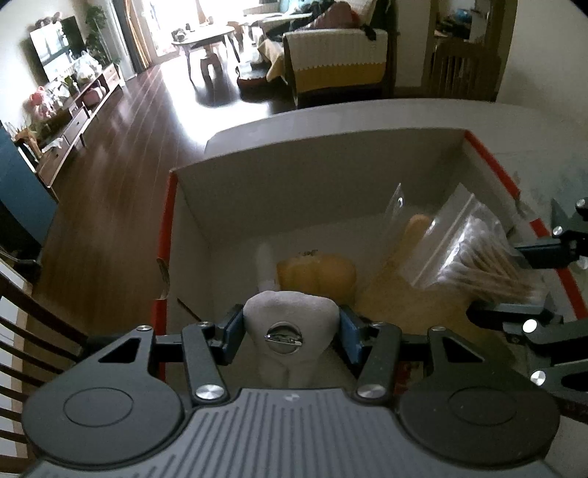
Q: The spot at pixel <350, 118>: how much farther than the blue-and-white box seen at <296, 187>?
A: I can't spot any blue-and-white box.
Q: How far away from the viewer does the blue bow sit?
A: The camera can't see the blue bow from here.
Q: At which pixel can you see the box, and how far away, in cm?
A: <331, 184>, 24.5 cm
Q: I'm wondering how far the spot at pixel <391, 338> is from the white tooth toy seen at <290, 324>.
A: Around 4.9 cm
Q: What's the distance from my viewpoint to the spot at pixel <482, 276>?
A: Around 13.5 cm
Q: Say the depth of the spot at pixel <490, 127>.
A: Around 40.7 cm
